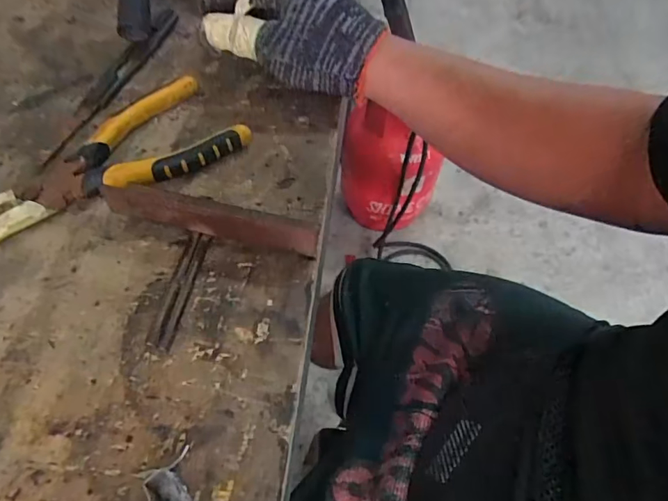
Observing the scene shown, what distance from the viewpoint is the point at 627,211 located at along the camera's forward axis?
0.329 meters

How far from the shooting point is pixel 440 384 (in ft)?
1.365

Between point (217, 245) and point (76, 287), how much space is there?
8.3 centimetres

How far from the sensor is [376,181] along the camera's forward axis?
108.6 cm

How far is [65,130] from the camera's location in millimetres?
341

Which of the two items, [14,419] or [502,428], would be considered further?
[502,428]

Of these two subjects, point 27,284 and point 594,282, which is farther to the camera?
point 594,282

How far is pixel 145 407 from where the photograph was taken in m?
0.241

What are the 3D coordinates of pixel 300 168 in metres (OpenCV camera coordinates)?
(-0.023, -0.057, 0.333)

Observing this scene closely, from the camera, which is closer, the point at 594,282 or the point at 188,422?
the point at 188,422

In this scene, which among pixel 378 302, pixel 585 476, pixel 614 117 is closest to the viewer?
pixel 585 476

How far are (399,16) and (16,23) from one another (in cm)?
40.1

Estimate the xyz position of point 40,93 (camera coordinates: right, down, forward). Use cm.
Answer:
(-22.4, -11.9, 36.5)

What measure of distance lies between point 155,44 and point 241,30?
0.101m

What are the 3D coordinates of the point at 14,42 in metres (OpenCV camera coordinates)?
(-0.270, -0.176, 0.406)

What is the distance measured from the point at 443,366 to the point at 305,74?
273 millimetres

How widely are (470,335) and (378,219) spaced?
77.1 cm

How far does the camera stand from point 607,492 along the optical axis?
256 mm

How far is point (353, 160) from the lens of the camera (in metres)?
1.018

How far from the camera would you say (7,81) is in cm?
37.5

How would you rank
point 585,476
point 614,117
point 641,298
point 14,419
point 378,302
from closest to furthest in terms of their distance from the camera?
point 14,419 → point 585,476 → point 614,117 → point 378,302 → point 641,298

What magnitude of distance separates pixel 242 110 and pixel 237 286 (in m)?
0.151

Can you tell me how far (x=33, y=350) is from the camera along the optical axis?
25.5cm
